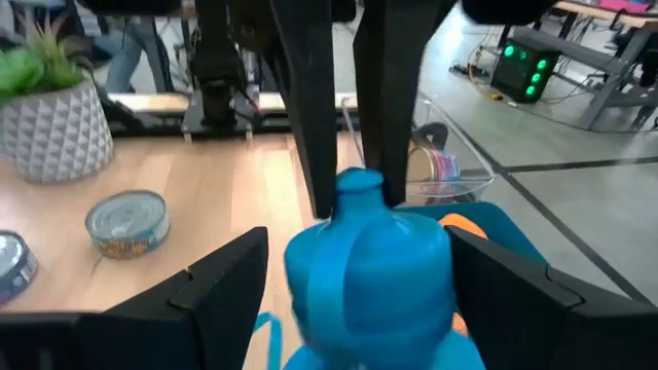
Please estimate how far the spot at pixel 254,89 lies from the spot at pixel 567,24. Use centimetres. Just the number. 353.3
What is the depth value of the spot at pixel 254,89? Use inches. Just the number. 28.8
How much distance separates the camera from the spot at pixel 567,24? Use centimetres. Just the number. 304.2
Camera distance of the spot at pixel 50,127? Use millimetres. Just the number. 431
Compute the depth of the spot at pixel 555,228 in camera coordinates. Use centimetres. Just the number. 173.8
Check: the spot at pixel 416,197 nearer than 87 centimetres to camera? yes
